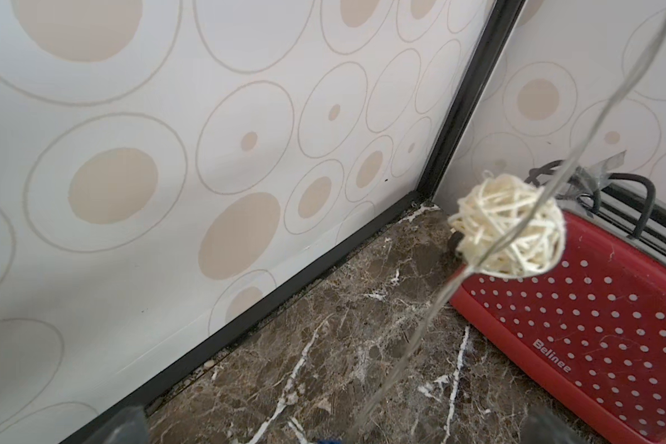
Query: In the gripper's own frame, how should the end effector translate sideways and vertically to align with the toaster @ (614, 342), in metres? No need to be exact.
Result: It's 0.28m right and 0.19m down.
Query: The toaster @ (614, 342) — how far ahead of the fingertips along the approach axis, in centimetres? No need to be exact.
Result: Something like 22cm.
